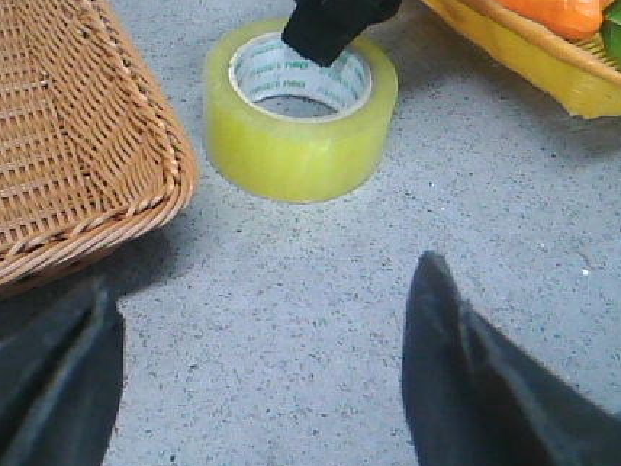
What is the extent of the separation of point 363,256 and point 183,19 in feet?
0.77

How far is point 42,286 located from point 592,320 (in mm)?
271

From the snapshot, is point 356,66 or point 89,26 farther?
point 356,66

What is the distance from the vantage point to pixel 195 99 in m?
0.44

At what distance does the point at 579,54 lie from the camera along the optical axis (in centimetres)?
37.7

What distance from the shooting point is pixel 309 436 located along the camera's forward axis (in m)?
0.32

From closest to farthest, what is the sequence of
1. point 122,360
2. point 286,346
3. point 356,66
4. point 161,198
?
point 122,360 → point 161,198 → point 286,346 → point 356,66

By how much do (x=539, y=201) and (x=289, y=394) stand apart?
0.19 metres

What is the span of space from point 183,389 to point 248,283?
0.06 m

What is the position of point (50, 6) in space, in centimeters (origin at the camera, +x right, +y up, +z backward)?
(-15.7, 13.7, -41.6)

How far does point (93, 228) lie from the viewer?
291mm

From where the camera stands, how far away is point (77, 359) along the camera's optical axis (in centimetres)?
9.4

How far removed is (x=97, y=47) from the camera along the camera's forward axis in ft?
1.23

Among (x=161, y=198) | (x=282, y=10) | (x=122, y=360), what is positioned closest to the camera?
(x=122, y=360)

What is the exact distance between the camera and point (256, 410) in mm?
319

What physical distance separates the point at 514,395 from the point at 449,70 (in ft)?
1.40

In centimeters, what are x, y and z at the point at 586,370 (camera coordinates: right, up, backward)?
(13.0, -6.4, -35.0)

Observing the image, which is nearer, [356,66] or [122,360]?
[122,360]

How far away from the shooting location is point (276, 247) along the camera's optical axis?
1.235ft

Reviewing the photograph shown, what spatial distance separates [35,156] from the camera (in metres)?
0.38

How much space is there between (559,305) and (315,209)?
134 mm

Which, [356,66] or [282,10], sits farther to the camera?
[282,10]

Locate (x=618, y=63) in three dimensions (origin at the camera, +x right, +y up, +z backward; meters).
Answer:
(0.205, 0.114, -0.480)
